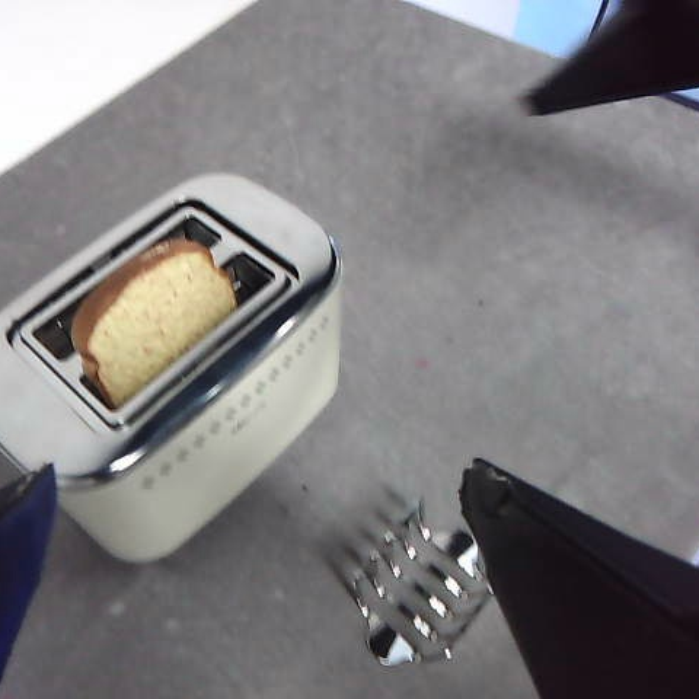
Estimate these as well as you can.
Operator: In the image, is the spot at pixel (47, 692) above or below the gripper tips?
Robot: below
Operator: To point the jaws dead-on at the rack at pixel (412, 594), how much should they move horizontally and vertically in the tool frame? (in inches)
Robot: 4.4 right; 10.7 down
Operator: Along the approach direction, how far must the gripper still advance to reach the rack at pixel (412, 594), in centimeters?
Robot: 28.4
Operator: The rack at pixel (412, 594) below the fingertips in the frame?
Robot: yes
